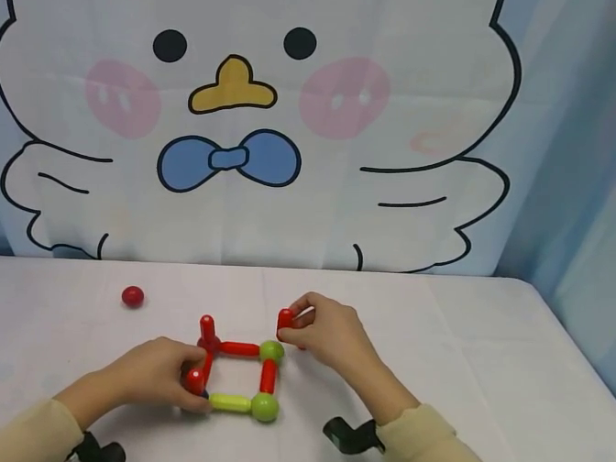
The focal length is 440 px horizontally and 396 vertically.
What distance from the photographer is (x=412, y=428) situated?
435 millimetres

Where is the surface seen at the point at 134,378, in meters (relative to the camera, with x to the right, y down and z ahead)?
(-0.183, 0.177, 0.453)

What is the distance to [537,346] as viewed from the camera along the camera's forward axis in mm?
729

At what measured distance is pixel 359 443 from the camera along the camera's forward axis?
476mm

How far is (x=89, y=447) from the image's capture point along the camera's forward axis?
41.9cm

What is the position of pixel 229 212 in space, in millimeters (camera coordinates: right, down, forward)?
(-125, -33, 716)

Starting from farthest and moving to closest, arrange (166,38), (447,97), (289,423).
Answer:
(447,97) → (289,423) → (166,38)

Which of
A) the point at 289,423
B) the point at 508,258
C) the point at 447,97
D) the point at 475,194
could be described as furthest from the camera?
the point at 508,258

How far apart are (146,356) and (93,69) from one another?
406mm

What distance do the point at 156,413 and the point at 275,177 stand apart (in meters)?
0.400

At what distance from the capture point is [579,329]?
0.744 m

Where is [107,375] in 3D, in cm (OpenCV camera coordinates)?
(-20.8, 17.0, 43.8)

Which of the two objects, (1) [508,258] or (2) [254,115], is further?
(1) [508,258]

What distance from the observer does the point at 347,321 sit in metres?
0.523

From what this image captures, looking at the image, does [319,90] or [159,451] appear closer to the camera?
[159,451]

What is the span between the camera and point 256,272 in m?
0.757

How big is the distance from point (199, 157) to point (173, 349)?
0.996 feet

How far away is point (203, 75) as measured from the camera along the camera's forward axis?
0.555 meters

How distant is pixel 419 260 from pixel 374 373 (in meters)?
0.367

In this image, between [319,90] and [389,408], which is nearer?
[389,408]

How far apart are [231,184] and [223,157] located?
0.052m

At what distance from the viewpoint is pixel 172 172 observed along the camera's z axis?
24.85 inches

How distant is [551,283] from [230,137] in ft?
1.865
